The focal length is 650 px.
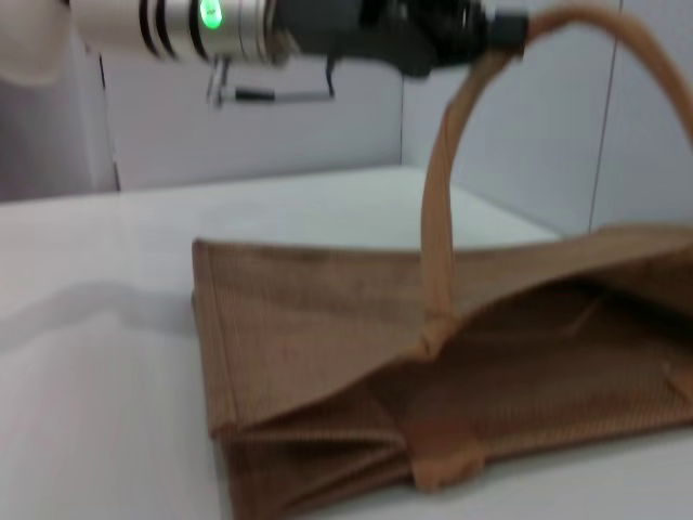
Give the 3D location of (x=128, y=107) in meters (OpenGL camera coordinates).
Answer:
(-0.260, 0.178, -0.763)

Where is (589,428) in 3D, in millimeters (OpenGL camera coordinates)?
(125, -88, -350)

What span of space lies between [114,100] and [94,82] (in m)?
0.027

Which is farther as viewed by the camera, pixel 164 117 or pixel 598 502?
pixel 164 117

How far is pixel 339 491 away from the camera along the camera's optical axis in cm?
31.3

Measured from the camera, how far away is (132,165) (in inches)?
30.85

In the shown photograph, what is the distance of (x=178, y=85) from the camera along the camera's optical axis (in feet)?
2.552

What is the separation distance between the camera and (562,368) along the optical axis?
40.4 centimetres

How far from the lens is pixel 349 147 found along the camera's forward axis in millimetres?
882

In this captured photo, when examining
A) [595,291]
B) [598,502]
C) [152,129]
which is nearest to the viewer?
[598,502]

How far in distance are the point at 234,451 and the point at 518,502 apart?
141mm

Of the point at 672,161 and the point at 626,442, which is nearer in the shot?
the point at 626,442

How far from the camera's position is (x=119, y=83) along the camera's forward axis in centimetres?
75.2

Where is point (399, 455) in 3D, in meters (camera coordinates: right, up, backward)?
(0.022, -0.097, -0.328)

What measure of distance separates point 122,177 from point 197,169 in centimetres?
8.7

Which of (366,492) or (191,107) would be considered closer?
(366,492)

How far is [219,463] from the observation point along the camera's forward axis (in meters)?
0.339

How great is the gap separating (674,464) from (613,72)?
0.349 meters

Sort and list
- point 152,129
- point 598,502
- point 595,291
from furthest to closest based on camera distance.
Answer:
point 152,129 → point 595,291 → point 598,502

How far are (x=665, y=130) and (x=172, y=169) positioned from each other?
54.5 centimetres

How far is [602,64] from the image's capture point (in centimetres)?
56.6

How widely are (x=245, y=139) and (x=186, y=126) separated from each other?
0.239 ft

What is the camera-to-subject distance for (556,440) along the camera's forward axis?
0.341 meters
